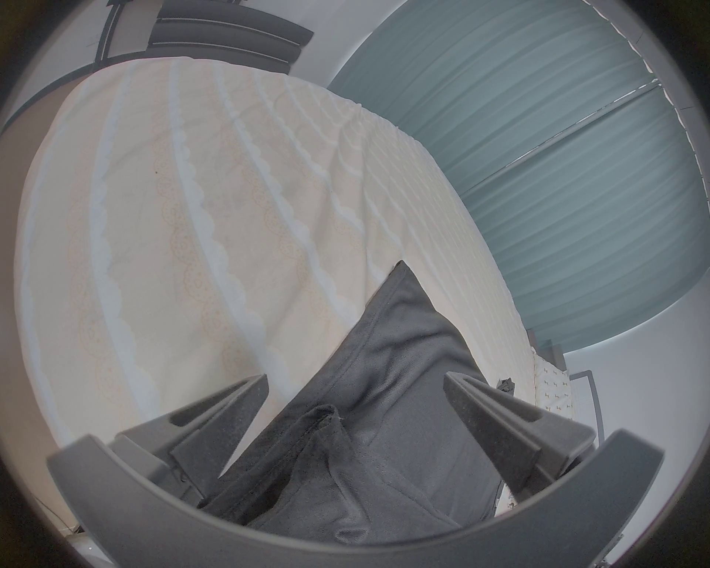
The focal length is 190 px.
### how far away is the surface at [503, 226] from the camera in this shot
115.7 centimetres

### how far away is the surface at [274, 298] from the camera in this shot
13.7 centimetres

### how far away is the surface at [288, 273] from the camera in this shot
15.2 centimetres

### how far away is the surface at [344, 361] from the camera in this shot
14.7 centimetres

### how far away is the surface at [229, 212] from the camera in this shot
13.5 centimetres

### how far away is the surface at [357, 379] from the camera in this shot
14.4 centimetres

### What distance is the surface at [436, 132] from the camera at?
116.2 centimetres

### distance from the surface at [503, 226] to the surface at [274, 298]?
159.7 centimetres

